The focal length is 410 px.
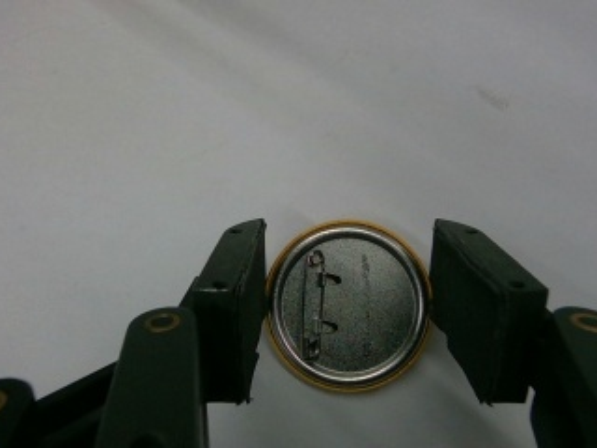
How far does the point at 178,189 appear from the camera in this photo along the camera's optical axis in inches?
5.01

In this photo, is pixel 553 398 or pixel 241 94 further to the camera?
pixel 241 94

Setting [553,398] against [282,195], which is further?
[282,195]

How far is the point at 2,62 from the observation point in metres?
0.150

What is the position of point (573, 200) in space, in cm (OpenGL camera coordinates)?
(8.4, 0.7, -12.0)

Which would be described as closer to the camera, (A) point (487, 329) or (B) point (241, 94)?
(A) point (487, 329)

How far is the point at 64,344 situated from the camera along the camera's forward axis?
0.111 meters

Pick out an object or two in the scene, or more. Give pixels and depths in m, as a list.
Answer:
- round pin badge [366,318]: 0.089 m

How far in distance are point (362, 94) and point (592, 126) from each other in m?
0.076

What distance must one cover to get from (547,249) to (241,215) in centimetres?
9.0

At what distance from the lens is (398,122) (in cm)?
13.3

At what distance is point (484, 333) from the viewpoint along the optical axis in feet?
0.230

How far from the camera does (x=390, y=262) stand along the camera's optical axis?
91 mm

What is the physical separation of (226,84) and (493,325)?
115 millimetres

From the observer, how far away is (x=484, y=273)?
7.1cm

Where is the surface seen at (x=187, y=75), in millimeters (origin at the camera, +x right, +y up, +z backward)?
(-39, 52, -144)

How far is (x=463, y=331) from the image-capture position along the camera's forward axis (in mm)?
77

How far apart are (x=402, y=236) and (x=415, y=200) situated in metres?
0.012
